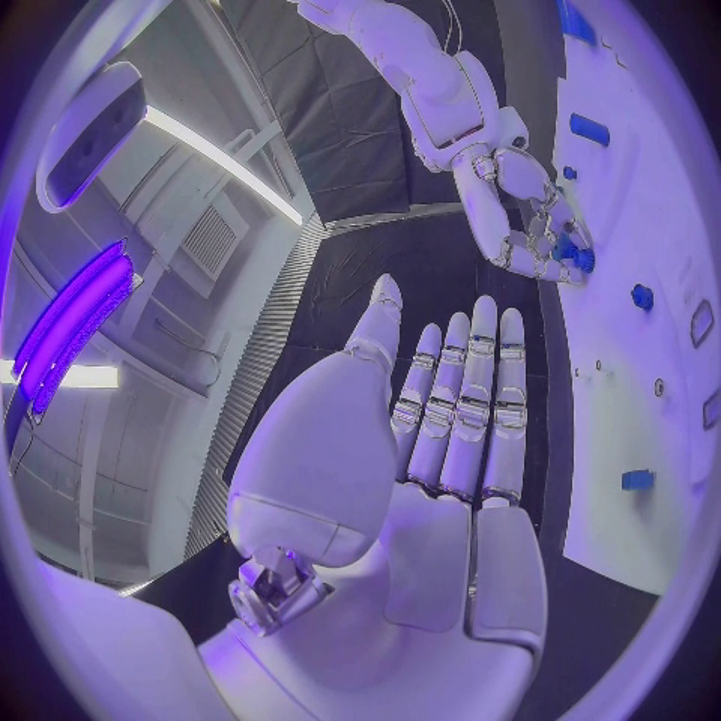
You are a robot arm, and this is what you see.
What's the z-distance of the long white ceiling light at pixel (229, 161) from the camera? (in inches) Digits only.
39.8
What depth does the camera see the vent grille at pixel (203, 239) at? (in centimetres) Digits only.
148.6
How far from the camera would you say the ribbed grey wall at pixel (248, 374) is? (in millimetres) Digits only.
1371
